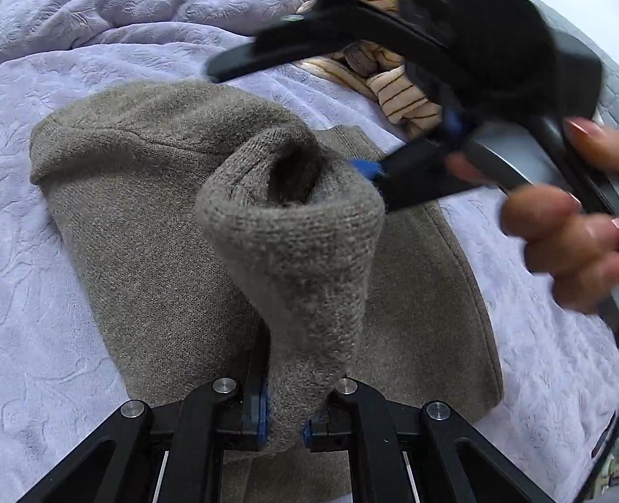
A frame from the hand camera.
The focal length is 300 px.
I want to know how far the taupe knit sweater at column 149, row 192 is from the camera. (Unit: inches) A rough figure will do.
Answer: Approximately 5 inches.
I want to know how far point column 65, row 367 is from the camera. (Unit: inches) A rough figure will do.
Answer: Approximately 4 inches.
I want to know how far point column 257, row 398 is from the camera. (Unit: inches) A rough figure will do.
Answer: Approximately 3 inches.
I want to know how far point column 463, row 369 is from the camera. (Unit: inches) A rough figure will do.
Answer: Approximately 7 inches.
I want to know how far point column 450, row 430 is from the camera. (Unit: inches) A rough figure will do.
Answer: Approximately 2 inches.
